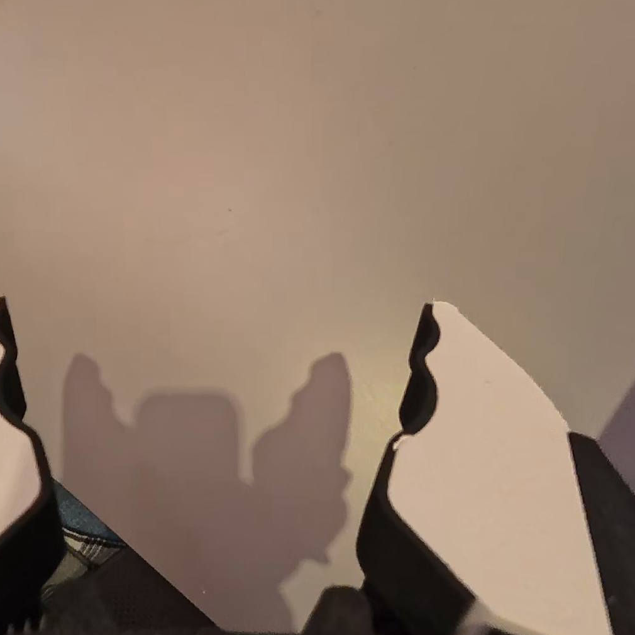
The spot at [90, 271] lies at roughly 24.2 cm from the camera.
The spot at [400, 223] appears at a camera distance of 25.4 cm.
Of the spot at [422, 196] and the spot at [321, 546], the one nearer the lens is the spot at [321, 546].
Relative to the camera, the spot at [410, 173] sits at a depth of 26.0 cm.
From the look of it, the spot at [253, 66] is 26.9 cm from the camera.
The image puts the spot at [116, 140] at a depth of 25.7 cm.
